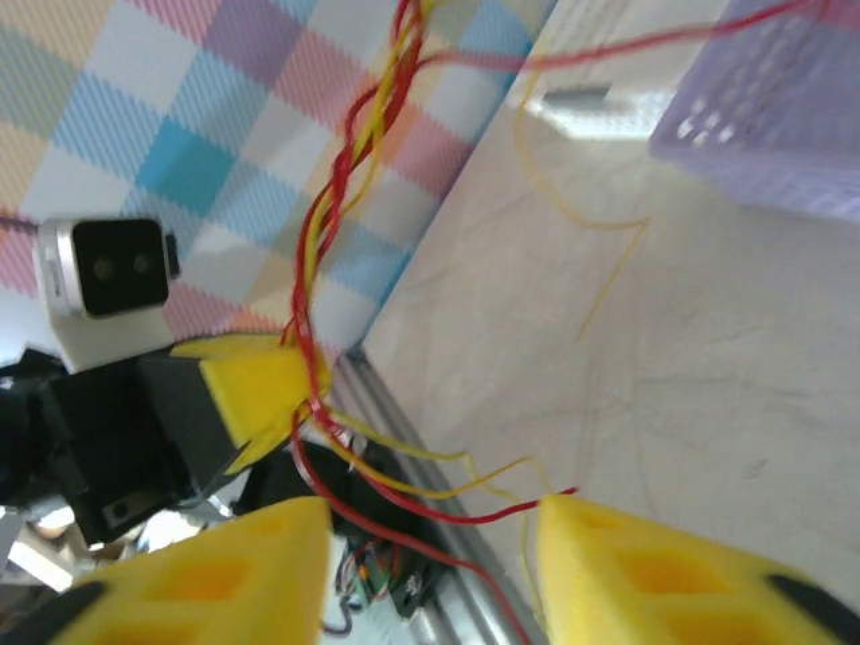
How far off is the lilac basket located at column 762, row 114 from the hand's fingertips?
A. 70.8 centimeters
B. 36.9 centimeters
B
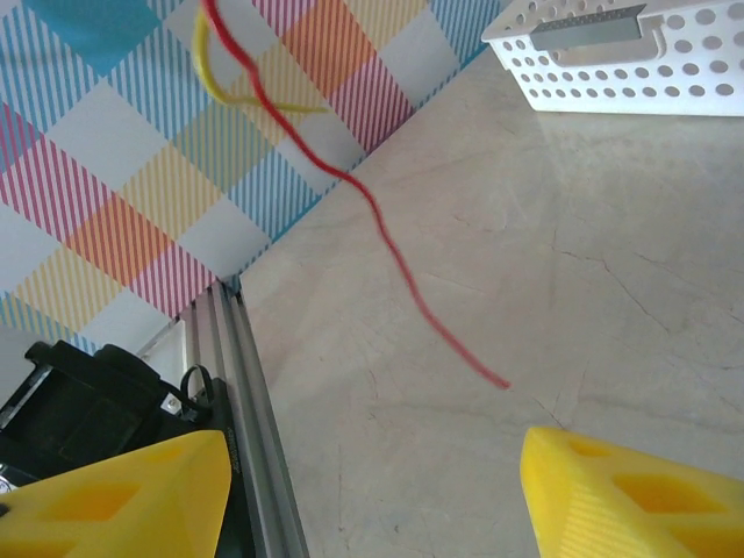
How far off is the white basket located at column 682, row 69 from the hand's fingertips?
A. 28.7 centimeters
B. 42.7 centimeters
A
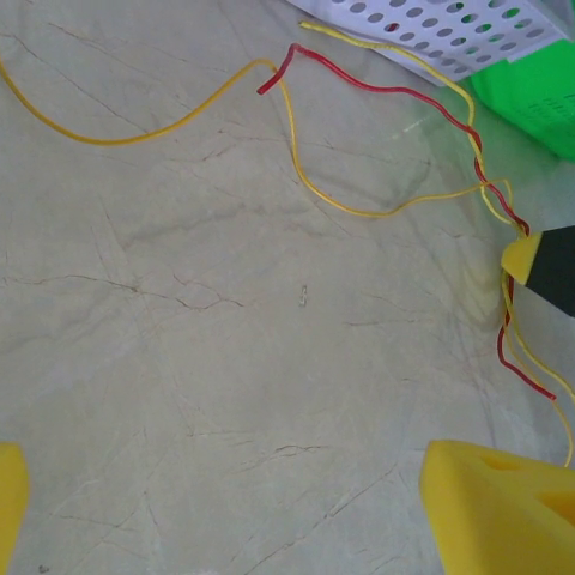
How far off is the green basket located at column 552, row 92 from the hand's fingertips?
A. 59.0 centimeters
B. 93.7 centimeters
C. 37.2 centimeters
C
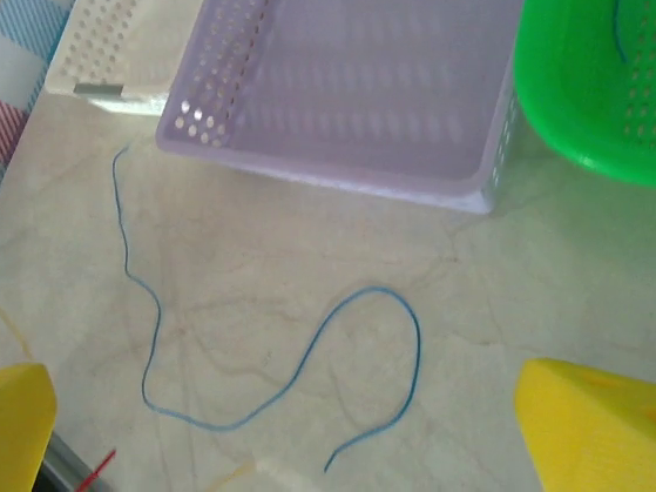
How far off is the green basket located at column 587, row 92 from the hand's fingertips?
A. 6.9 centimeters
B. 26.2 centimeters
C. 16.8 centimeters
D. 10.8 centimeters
B
